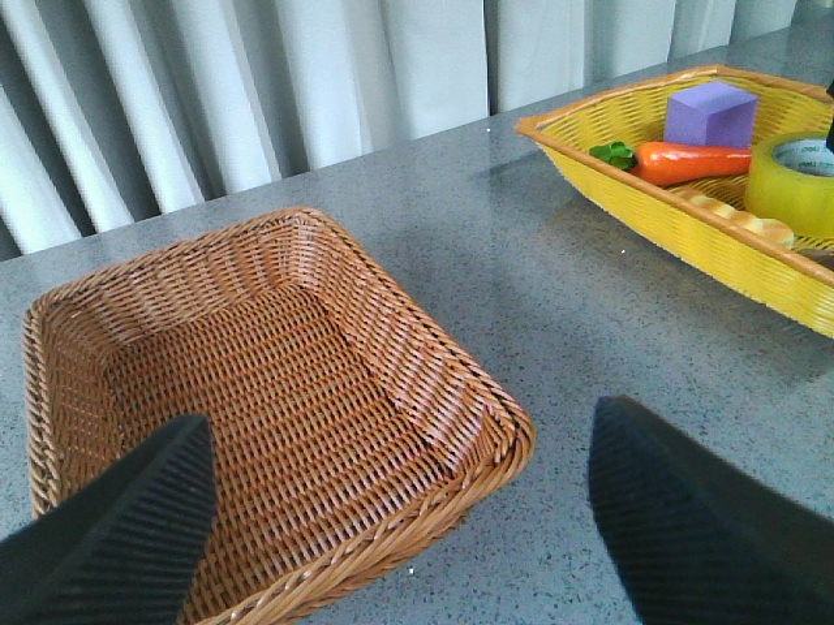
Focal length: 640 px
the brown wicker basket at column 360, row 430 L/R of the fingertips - Left
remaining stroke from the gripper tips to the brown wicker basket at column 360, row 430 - 25.3 centimeters
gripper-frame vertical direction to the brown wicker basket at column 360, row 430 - Down
